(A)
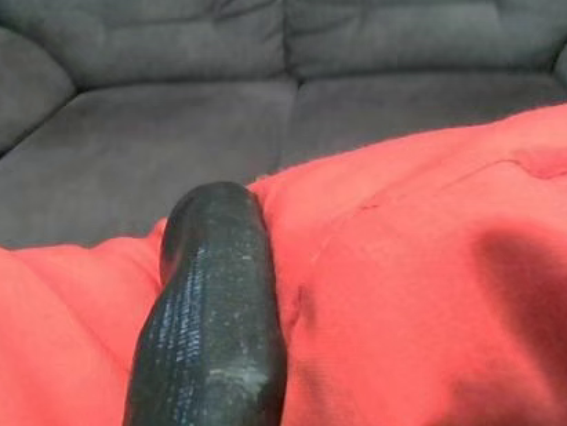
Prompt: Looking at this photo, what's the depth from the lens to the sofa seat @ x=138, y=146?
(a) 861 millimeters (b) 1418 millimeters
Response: (a)

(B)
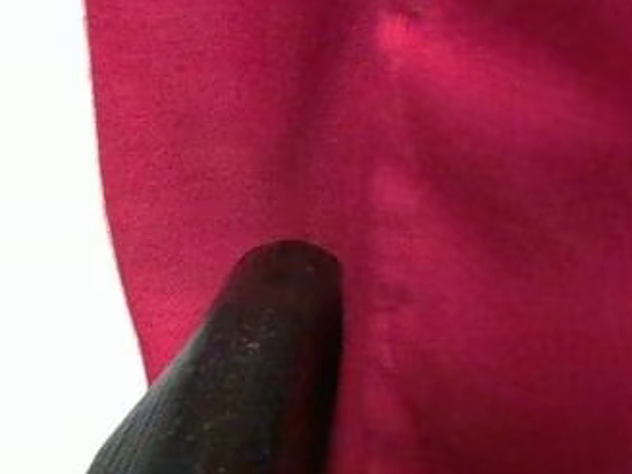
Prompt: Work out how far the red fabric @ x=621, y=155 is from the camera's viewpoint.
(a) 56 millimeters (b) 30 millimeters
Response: (a)

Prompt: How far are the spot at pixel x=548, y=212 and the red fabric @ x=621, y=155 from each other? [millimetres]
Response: 7 millimeters

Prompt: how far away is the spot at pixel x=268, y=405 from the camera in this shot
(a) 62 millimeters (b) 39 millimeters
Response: (a)

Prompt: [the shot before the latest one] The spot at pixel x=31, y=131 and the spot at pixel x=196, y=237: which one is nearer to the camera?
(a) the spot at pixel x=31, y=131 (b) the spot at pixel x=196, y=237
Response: (b)

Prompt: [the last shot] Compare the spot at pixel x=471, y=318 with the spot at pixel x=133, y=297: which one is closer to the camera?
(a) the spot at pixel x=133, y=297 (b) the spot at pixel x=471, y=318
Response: (b)

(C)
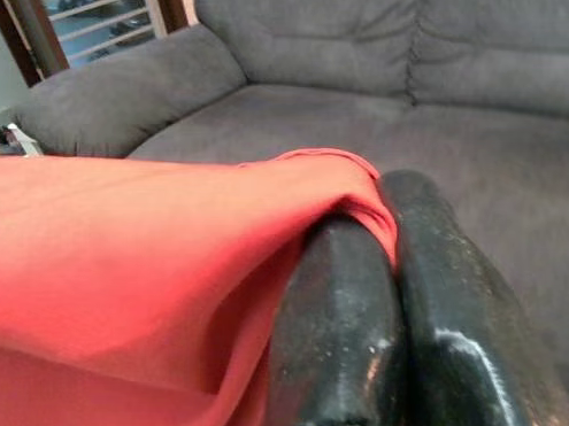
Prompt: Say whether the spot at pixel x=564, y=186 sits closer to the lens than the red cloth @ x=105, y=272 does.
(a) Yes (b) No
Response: (b)

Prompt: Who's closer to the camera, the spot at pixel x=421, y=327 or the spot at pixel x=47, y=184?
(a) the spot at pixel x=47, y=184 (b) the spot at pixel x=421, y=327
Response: (b)

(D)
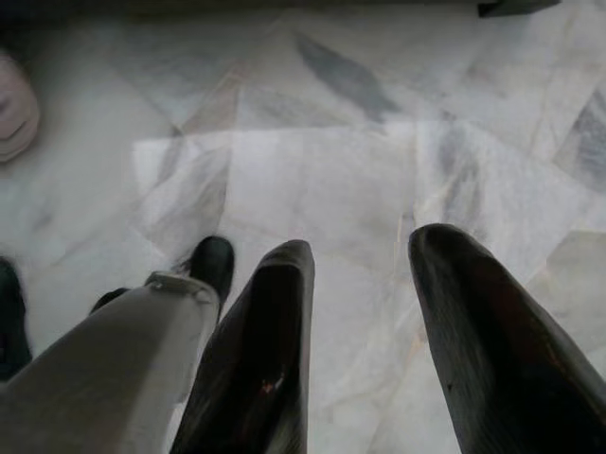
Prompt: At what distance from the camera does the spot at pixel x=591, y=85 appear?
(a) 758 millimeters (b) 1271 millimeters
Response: (a)

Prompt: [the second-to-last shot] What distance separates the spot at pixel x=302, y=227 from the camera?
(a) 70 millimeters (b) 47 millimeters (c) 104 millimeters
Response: (a)

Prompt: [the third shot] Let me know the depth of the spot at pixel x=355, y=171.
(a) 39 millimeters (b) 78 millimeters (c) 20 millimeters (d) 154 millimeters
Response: (b)

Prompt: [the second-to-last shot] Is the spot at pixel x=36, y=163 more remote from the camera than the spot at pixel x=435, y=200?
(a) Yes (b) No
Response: (a)

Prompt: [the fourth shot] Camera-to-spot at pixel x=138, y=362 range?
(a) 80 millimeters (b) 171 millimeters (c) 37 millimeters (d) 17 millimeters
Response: (b)

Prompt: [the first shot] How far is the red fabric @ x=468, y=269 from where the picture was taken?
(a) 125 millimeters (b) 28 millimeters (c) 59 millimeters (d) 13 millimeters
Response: (c)

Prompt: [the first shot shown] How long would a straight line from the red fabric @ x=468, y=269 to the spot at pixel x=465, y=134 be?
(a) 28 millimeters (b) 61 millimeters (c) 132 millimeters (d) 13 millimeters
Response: (a)

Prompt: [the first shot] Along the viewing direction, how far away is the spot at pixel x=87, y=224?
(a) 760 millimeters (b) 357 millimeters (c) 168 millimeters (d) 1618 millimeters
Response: (a)

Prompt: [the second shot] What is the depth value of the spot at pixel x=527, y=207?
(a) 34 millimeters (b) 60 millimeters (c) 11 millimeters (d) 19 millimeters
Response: (b)

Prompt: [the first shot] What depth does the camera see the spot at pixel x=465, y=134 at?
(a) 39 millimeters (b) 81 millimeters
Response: (b)

